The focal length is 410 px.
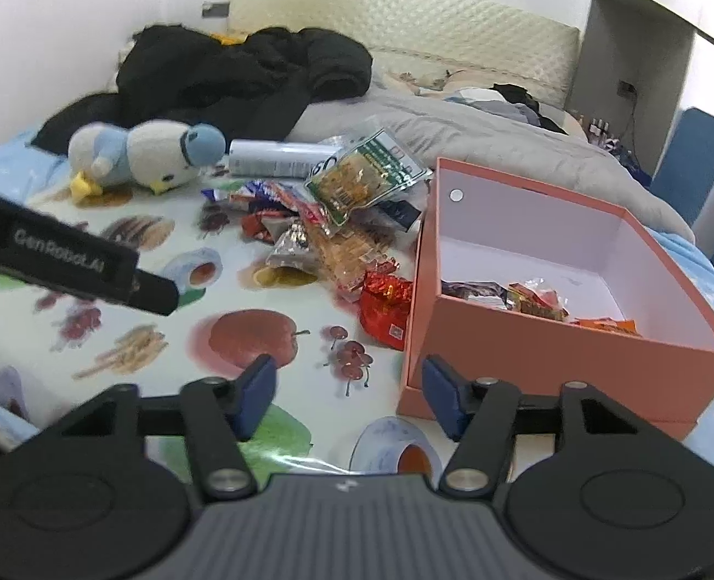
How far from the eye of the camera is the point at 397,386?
34.8 cm

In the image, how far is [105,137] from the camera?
1.636ft

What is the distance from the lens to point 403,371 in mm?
352

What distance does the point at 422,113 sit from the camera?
89.7 centimetres

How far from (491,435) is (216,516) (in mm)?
51

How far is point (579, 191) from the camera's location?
0.79 metres

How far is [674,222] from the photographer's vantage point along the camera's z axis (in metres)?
0.75

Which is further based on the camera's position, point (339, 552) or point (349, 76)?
point (349, 76)

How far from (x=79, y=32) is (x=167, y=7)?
802 mm

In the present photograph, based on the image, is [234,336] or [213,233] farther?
[213,233]

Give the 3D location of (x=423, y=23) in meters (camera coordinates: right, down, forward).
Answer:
(0.335, -1.297, 1.664)

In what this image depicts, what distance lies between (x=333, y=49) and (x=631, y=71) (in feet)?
5.98

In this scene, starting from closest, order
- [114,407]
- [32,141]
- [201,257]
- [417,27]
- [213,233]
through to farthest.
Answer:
[114,407] → [201,257] → [213,233] → [32,141] → [417,27]

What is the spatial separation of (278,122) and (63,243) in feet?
2.39

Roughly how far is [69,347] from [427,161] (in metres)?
0.72

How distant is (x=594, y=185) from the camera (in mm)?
781

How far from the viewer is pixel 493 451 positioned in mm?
66

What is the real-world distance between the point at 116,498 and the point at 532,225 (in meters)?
0.60

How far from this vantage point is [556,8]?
154.9 cm

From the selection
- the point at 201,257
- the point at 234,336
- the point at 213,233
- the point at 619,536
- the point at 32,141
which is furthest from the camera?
the point at 32,141

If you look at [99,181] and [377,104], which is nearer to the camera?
[99,181]

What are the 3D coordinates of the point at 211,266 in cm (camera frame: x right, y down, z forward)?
(-16.8, -2.6, 45.2)

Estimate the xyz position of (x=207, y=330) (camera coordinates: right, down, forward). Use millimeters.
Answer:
(-140, 40, 365)
